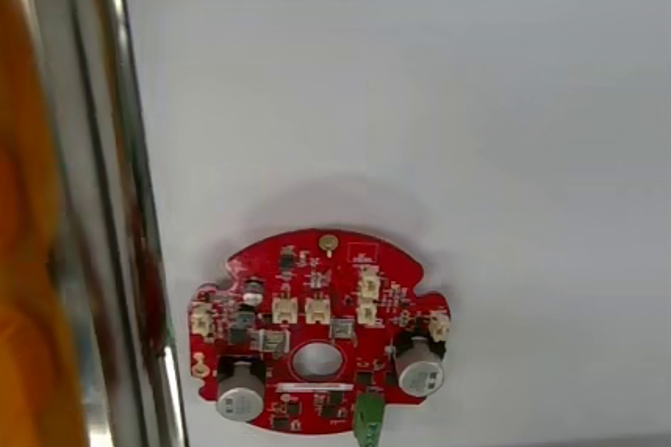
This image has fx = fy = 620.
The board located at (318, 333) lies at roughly 21.6 cm from the camera.
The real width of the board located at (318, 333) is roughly 8.8 cm.
